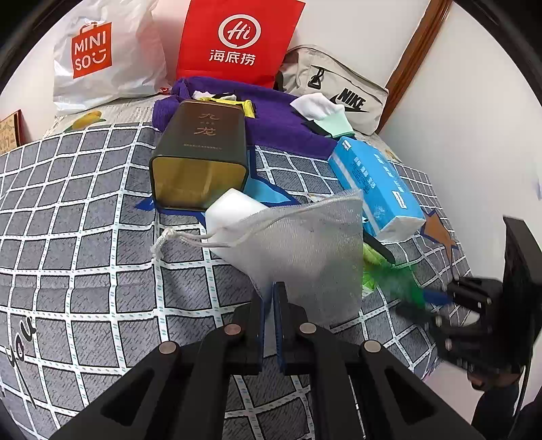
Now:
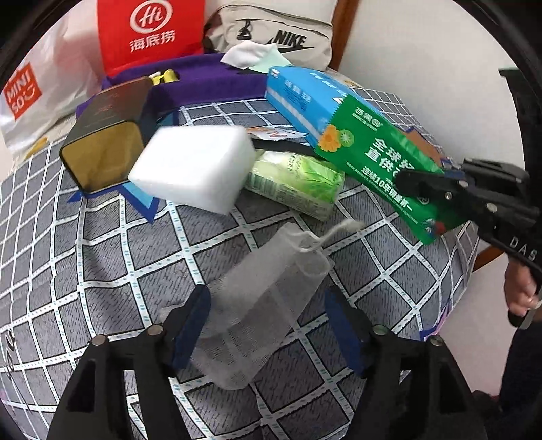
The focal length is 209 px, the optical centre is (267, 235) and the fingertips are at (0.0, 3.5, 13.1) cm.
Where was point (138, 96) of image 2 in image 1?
[242, 136]
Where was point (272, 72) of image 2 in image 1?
[344, 142]
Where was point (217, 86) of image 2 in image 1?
[293, 138]
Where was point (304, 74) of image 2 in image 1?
[369, 154]
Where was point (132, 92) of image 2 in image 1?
[236, 127]
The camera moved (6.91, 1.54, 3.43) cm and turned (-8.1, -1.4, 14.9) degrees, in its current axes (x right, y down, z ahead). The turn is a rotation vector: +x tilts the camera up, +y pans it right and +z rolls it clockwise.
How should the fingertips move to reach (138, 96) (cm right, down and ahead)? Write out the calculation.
Same point in image 1: (242, 136)
Lens distortion: too large to triangulate
Depth by eye ~ 12.9 cm
Right of the camera ~ -11.6 cm
Down from the camera ~ -12.4 cm
From the fingertips = (right, down, depth) - fingertips = (-11.6, -12.4, 12.9) - (0.0, 3.5, 13.1) = (-11.6, -15.9, -0.2) cm
Between the fingers? no
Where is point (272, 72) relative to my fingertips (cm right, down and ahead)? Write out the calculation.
Same point in image 1: (344, 142)
Lens distortion: too large to triangulate
Depth by eye ~ 21.1 cm
Right of the camera ~ 0.6 cm
Down from the camera ~ -21.3 cm
From the fingertips = (right, down, depth) - fingertips = (0.6, -21.3, 21.1) - (0.0, 3.5, 13.1) = (0.6, -24.8, 8.0) cm
Between the fingers? no
